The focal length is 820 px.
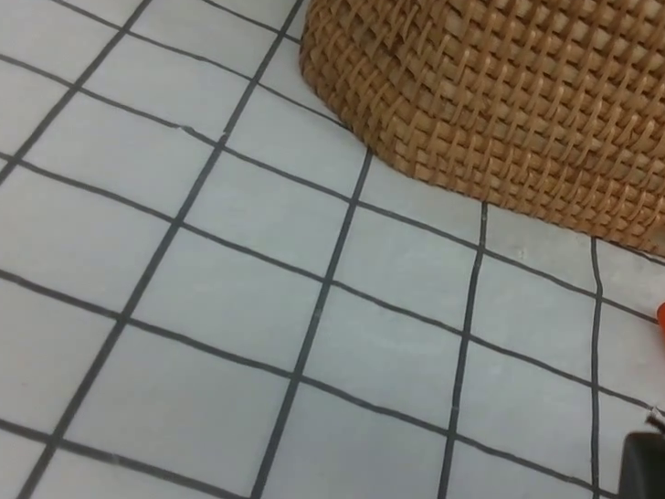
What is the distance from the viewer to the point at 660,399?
0.895ft

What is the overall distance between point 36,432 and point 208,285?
0.210ft

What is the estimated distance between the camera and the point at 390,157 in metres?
0.306

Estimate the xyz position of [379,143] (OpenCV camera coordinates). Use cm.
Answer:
(1.7, -3.9, 30.6)

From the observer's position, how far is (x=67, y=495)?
0.627 ft

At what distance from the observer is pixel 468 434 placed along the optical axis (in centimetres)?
23.7

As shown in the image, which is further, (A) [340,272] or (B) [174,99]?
(B) [174,99]

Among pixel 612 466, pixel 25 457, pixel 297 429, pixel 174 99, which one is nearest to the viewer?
pixel 25 457

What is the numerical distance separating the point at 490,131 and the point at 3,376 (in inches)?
6.84

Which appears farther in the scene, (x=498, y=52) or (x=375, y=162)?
(x=375, y=162)

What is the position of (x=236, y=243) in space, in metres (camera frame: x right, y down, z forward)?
(-0.029, -0.002, 0.259)

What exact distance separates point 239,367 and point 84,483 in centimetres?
5.1

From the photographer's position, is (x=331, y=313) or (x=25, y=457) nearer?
(x=25, y=457)

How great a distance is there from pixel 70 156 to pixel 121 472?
0.105 meters

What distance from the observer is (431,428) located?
23.4 centimetres

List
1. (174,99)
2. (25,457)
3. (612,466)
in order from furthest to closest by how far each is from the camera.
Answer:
1. (174,99)
2. (612,466)
3. (25,457)

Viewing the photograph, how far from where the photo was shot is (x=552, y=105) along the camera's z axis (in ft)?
0.919

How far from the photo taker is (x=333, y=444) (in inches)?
8.70

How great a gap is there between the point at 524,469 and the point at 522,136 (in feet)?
0.392

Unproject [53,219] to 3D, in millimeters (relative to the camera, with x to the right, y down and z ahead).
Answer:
(-77, -8, 243)

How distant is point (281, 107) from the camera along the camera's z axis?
0.312m

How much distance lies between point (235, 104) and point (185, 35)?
3.9 cm

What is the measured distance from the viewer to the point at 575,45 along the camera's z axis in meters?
0.264
